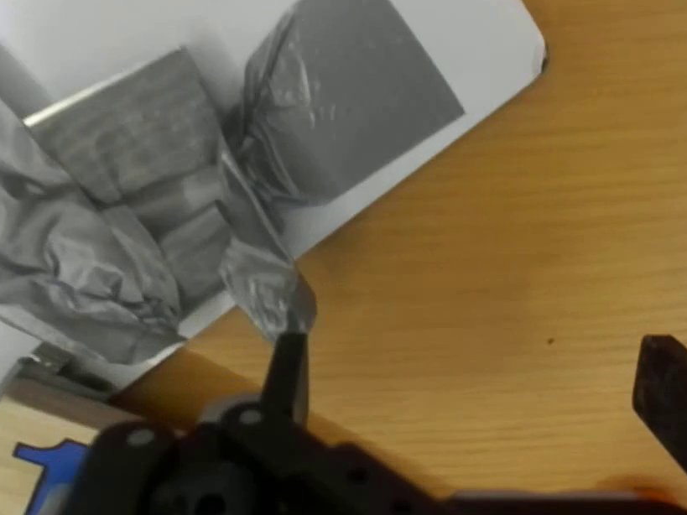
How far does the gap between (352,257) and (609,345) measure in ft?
0.288

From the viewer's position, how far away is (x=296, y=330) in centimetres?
15.9

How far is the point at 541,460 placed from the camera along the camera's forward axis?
212 millimetres

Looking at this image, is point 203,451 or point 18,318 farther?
point 18,318

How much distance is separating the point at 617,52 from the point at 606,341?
0.088 metres

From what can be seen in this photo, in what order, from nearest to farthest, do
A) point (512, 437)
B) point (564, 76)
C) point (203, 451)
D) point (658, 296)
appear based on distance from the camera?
point (203, 451) < point (564, 76) < point (658, 296) < point (512, 437)

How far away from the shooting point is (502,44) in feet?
0.516

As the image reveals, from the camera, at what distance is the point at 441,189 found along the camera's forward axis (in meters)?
0.177

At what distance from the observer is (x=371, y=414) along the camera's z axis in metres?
0.206

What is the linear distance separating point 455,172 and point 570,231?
3.9 centimetres

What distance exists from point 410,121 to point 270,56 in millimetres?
40

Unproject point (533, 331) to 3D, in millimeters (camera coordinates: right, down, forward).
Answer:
(60, 24, 193)

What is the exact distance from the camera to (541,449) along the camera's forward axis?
21.0cm

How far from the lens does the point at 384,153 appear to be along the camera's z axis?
168mm

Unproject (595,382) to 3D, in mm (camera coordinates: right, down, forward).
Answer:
(83, 41, 200)

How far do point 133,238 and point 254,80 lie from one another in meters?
0.052

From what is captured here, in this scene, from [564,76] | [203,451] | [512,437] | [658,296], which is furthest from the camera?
[512,437]

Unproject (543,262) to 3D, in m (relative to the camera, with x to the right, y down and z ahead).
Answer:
(0.061, 0.001, 0.184)

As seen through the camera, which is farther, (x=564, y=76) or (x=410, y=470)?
(x=410, y=470)

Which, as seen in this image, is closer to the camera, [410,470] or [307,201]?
[307,201]

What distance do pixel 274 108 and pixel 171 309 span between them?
6.2 centimetres

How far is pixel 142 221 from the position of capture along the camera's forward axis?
165mm

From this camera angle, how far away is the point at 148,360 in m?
0.180
